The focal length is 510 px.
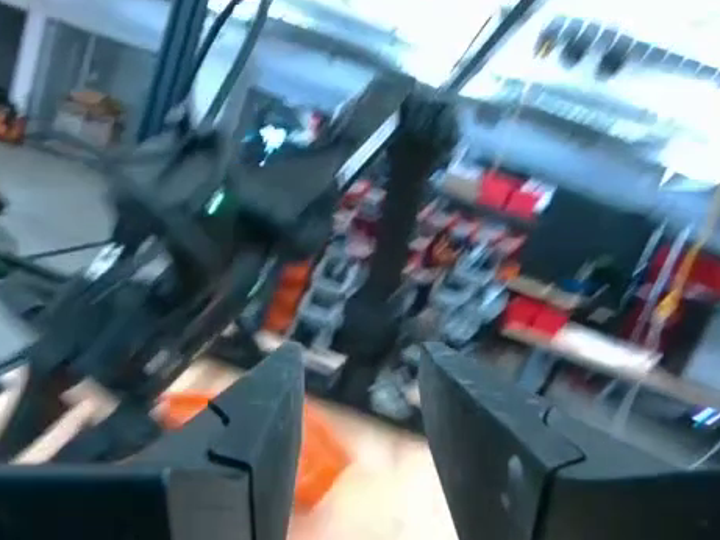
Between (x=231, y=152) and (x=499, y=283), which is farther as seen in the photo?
(x=499, y=283)

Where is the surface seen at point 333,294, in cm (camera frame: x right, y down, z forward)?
(-13.0, 11.3, 234.8)

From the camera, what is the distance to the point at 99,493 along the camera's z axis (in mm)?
33

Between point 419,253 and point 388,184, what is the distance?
169.1 centimetres

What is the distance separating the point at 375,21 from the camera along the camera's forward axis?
164.70 inches

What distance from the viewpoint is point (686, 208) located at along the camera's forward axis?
402.5 cm

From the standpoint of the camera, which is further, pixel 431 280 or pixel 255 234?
pixel 431 280

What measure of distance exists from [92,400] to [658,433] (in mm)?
4126

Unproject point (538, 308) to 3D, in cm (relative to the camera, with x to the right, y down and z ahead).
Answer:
(77.0, 16.9, 229.9)

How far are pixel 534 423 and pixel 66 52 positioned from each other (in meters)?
5.55

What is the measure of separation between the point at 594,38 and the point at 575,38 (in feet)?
0.40

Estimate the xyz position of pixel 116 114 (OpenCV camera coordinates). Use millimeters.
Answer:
(-2291, -1460, 4552)

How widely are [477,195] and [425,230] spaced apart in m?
0.27

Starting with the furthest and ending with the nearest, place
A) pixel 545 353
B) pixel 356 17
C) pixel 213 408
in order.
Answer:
1. pixel 356 17
2. pixel 545 353
3. pixel 213 408

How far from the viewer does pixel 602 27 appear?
146.43 inches

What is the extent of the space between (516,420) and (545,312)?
236.6 centimetres

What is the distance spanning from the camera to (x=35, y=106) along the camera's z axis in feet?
14.88

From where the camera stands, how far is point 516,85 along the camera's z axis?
393.4 cm

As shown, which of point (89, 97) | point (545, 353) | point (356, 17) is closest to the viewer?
point (545, 353)

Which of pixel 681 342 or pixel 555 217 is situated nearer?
pixel 681 342

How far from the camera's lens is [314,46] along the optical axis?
4262 mm

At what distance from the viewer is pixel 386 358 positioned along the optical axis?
0.68 metres

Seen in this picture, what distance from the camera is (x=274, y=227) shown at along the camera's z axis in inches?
13.13
